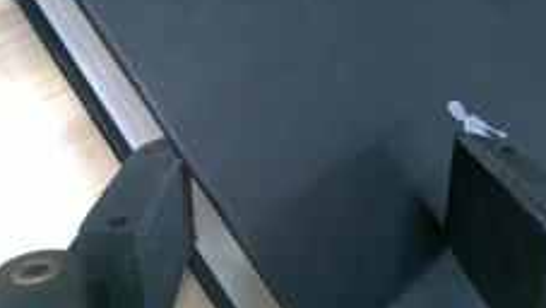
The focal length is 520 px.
How far off is the surface at (66,150) from the surface at (361,229)? I need it in cm. Answer in a sentence.
Answer: As the crow flies, the surface at (361,229) to the surface at (66,150) is 7 cm.
Measure the straight-line distance from the surface at (395,25) to the surface at (222,237). I need it in cm. Answer in a sentence.
Answer: The Euclidean distance from the surface at (395,25) to the surface at (222,237) measures 7 cm.
Distance from camera: which is greater, the surface at (378,22) or the surface at (143,282)? Answer in a sentence.
Answer: From the camera's viewpoint, the farther of the surface at (378,22) and the surface at (143,282) is the surface at (378,22).
ok so the surface at (66,150) and the surface at (361,229), which one is further away from the camera in this shot
Answer in a sentence.
Answer: Of the two, the surface at (66,150) and the surface at (361,229), the farther is the surface at (66,150).
Checking: how far is the surface at (222,237) from my camera right now? I need it in cm. Answer in a sentence.
Answer: The surface at (222,237) sits 10 cm from the camera.
At what distance from the camera does the surface at (395,25) appear? I need it in cm. Answer in a sentence.
Answer: The surface at (395,25) lies at roughly 13 cm from the camera.
Where along the depth axis is the surface at (193,15), counting from the camera? I need it in cm. Answer in a sentence.
Answer: From the lens, the surface at (193,15) is about 10 cm away.
